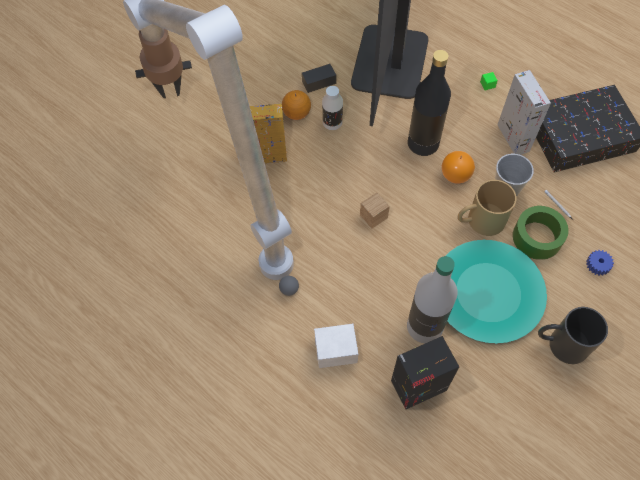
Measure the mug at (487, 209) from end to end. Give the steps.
Physical span ≈ 12.3 cm
Edges: (474, 230), (505, 183)
Span in the image = sqrt((505 - 474)^2 + (230 - 183)^2) = 56 px
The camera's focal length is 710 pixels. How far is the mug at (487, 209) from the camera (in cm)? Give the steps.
Distance from the camera = focal length * physical span / span in the image = 710 * 12.3 / 56 = 155.9 cm
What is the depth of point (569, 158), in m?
1.607
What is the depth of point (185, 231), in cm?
159.0
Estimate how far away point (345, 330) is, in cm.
141.7
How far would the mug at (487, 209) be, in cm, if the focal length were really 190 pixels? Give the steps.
Distance from the camera = focal length * physical span / span in the image = 190 * 12.3 / 56 = 41.7 cm
